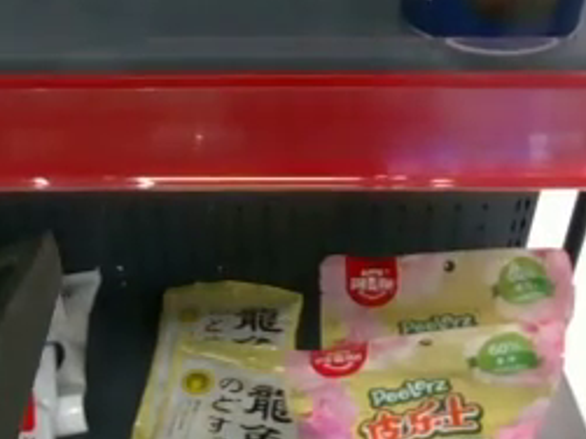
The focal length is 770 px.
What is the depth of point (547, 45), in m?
0.26
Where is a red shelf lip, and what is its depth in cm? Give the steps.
Pixel: (524, 131)
Edges: (188, 74), (189, 186)
Apparent span = sqrt((189 - 188)**2 + (186 - 74)**2) = 112 px
Real span ~ 3.8 cm
Depth = focal length * real span / apparent span = 770 * 3.8 / 112 = 26.1 cm
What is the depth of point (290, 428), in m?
0.65
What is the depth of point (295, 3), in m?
0.29
